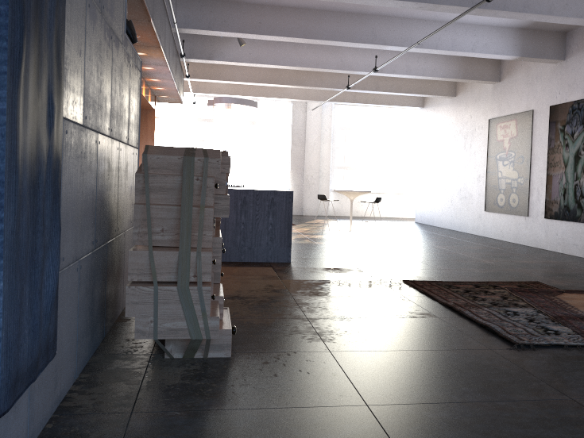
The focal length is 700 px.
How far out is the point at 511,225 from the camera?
1433cm

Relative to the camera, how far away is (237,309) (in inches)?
234

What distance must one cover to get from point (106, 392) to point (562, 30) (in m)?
11.0

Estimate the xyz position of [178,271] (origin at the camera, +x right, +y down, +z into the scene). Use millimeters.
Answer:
(-640, 300, 4100)

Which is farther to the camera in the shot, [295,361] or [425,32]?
[425,32]

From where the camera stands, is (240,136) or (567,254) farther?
(240,136)

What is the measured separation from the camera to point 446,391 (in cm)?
369

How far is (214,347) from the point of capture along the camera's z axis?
4.35 m

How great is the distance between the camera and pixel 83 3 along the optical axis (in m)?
3.66

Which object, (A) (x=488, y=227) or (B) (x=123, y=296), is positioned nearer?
(B) (x=123, y=296)

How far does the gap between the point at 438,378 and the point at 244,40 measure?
11.6 meters

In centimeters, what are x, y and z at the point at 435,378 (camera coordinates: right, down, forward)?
(81, 91, 393)

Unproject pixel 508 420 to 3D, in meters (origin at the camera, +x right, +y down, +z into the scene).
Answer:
(1.02, 0.95, 3.24)

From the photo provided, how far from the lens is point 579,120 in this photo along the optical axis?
1163cm

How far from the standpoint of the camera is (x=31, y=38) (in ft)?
8.26

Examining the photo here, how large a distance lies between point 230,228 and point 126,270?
11.3ft

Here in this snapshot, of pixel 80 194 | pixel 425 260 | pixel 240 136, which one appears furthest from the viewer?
pixel 240 136

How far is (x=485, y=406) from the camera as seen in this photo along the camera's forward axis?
11.3ft

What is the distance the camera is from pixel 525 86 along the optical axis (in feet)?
45.3

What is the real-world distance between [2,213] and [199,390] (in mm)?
1687

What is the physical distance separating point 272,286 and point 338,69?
27.5 ft

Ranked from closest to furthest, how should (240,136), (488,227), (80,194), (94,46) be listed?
(80,194) < (94,46) < (488,227) < (240,136)

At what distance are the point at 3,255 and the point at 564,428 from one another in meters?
2.44
